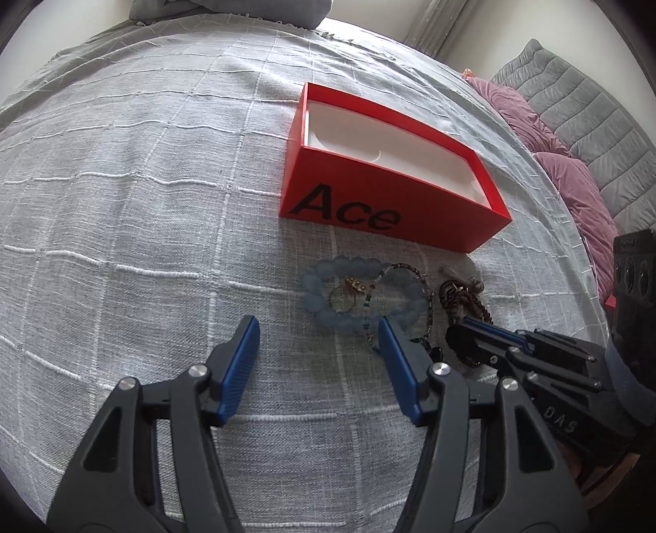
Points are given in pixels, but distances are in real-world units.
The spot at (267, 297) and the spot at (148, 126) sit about 19.0 centimetres from each other.
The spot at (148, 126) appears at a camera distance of 16.6 centimetres.
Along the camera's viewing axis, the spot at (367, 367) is 13.3 centimetres out.
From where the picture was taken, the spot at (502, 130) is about 53.5 centimetres away.
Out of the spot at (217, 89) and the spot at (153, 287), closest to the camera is the spot at (153, 287).
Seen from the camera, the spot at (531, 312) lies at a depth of 20.4 centimetres.
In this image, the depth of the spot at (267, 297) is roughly 13.5 centimetres.
